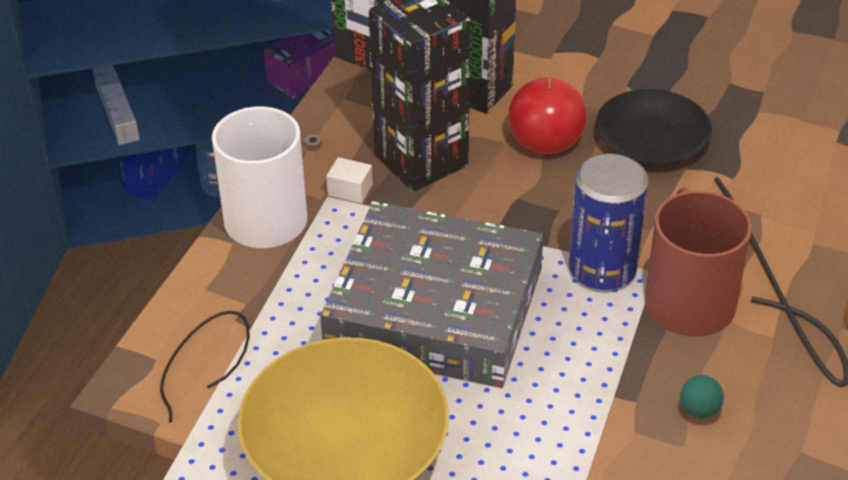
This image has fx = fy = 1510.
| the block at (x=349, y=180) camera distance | 1.5 metres |
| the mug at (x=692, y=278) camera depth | 1.3 metres |
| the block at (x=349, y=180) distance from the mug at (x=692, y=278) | 0.4 metres |
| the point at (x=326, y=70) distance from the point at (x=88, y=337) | 1.1 metres |
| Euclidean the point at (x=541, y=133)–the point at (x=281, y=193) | 0.3 metres |
